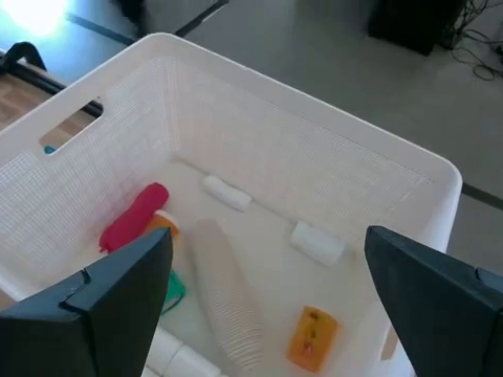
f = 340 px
Measured from the fingertips, the white bin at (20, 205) is 33.1 cm away.
